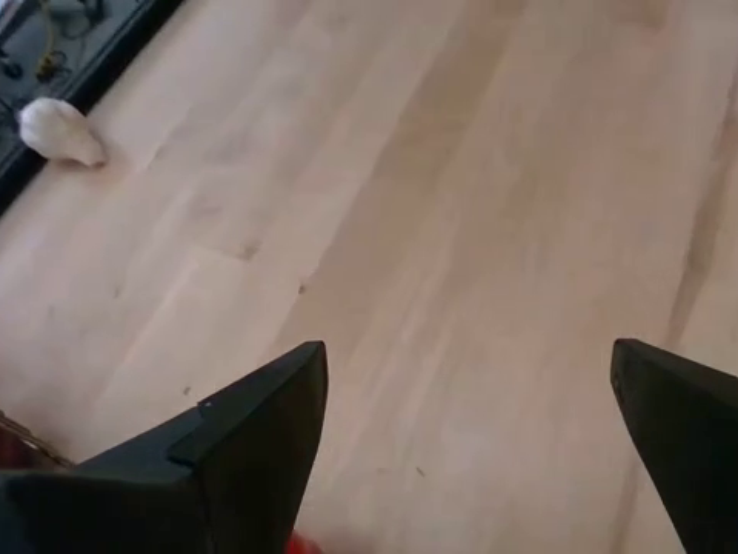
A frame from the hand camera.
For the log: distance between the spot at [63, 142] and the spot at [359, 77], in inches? ~9.4 in
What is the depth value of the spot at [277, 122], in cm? ~37.6 cm
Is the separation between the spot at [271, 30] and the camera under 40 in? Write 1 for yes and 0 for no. 1
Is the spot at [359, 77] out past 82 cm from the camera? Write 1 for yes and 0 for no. 0
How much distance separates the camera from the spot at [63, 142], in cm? ~41.5 cm
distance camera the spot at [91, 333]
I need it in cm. ~33.8 cm
